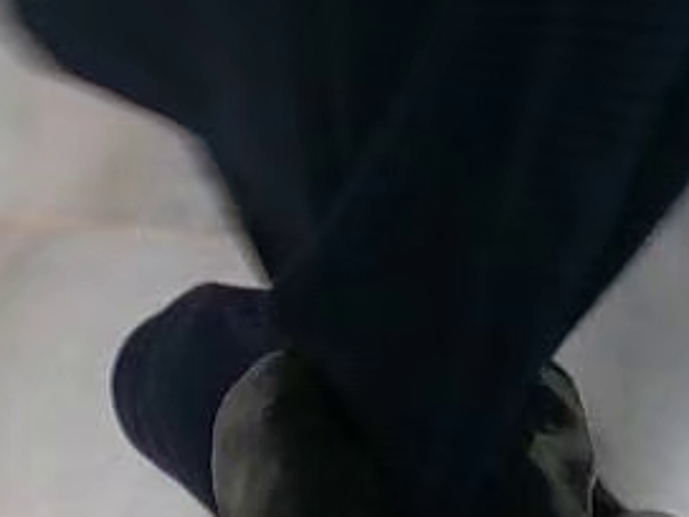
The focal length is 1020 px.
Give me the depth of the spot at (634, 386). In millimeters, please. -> 627 millimeters
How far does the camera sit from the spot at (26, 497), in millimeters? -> 642 millimeters
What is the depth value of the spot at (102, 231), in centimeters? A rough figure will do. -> 65 centimeters
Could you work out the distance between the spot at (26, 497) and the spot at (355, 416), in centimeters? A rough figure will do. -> 62 centimeters
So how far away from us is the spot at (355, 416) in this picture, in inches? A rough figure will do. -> 3 inches
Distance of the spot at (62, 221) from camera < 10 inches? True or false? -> false
